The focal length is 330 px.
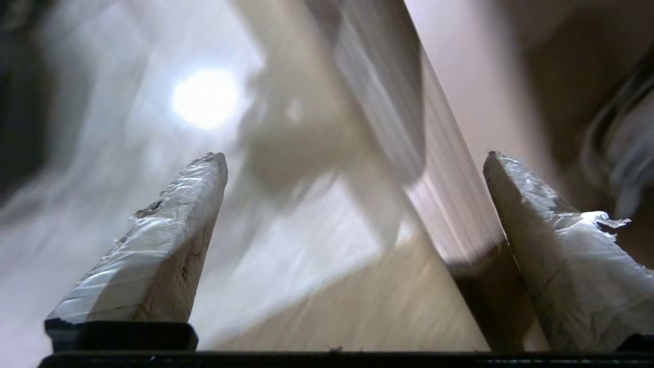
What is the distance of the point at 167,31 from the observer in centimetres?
44.9

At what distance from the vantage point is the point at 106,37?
1.486ft

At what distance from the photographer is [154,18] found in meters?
0.444
